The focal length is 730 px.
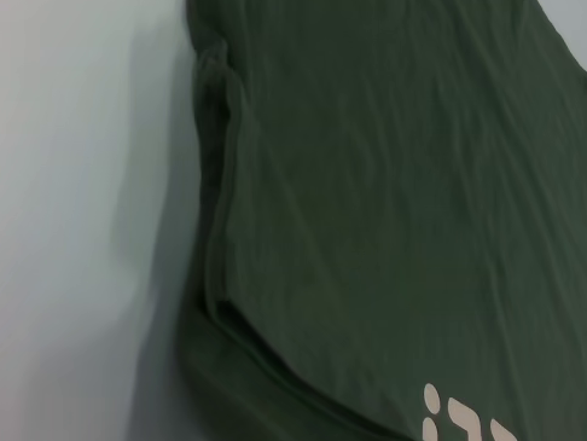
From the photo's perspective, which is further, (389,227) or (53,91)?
(389,227)

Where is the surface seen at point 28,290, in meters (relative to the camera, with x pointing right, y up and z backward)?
(-0.067, -0.018, -0.185)

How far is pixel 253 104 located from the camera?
0.903ft

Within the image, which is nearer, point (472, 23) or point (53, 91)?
point (53, 91)

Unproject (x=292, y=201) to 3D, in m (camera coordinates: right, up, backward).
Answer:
(0.000, 0.007, -0.265)

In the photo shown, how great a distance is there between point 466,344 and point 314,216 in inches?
5.12

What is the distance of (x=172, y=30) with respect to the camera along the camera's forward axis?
26.6 cm

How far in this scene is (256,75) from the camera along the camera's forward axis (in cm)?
28.8

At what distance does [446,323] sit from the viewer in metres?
0.365

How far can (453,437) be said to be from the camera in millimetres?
338

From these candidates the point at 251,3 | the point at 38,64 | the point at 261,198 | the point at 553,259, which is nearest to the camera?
the point at 38,64

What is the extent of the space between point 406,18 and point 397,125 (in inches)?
3.59

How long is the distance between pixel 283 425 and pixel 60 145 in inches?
4.43

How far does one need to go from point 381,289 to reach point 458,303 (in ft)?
0.252

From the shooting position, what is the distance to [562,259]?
1.785 feet

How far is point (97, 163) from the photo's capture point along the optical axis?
217 mm

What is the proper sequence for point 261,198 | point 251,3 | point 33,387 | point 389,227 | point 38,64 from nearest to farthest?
1. point 33,387
2. point 38,64
3. point 261,198
4. point 251,3
5. point 389,227

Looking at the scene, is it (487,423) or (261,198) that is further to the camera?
(487,423)

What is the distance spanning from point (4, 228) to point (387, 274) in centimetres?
18.7

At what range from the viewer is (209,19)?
27.6cm

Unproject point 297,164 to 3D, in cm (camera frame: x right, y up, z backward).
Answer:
(0.2, 2.2, -29.7)

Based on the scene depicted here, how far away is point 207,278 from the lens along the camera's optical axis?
0.224m

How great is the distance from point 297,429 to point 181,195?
0.087m
